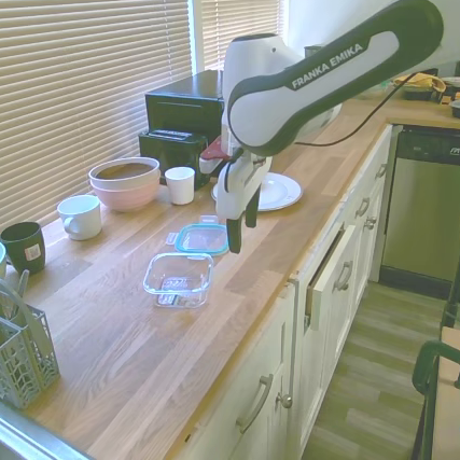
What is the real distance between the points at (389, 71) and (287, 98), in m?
0.11
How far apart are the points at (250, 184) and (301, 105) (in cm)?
23.6
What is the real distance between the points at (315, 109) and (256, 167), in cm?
25.8
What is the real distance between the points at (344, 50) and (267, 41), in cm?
18.0
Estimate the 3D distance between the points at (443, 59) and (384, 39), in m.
0.06
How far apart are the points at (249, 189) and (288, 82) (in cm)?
24.8
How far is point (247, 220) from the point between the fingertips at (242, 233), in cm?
4.1
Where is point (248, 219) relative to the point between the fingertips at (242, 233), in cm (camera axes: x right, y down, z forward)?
1.3, -2.5, 3.0
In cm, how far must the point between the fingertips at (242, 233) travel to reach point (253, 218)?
4.3
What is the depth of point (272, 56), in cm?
59.4
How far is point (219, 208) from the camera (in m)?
0.67
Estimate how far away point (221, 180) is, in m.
0.65
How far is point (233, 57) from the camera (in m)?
0.61
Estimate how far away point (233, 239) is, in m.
0.75
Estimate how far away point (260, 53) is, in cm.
59.5
